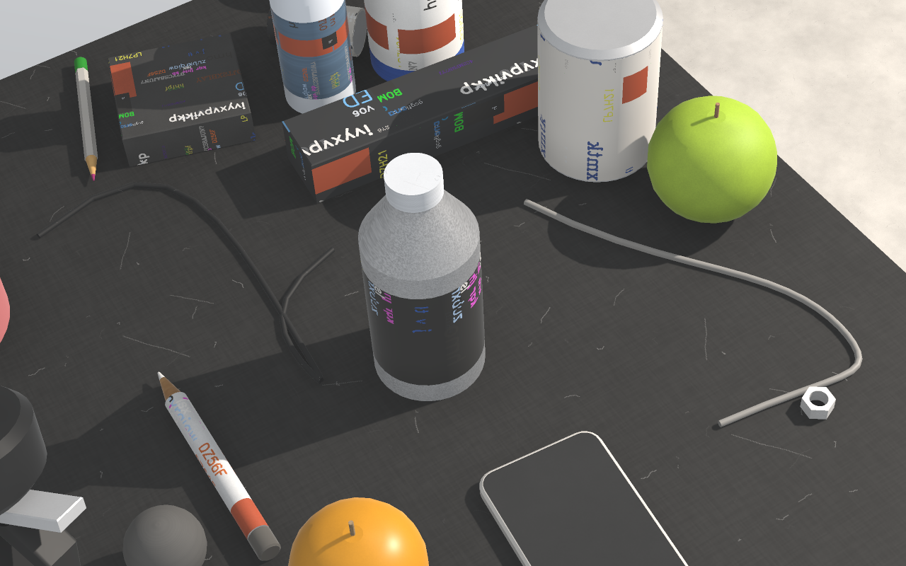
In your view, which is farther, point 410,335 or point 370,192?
point 370,192

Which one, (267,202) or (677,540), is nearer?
(677,540)

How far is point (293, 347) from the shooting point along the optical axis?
3.107 ft

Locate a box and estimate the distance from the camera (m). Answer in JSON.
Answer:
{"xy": [180, 100], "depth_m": 1.055}

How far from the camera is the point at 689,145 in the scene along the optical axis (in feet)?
3.125

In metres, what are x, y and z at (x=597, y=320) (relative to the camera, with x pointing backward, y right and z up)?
(-0.955, 0.084, -0.022)

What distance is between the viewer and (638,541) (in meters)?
0.848

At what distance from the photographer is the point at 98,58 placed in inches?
44.23

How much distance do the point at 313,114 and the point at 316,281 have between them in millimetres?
115

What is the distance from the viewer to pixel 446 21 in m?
1.058

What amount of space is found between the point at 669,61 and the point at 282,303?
0.319 meters

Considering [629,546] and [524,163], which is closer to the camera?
[629,546]

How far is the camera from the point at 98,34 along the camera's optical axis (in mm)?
1475

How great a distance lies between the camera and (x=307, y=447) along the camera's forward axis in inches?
35.65

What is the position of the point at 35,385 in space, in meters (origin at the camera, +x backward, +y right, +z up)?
(-0.942, -0.241, -0.059)

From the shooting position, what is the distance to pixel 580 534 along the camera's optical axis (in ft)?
2.796

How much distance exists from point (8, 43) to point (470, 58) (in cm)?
55.0

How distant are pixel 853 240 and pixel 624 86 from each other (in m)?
0.169
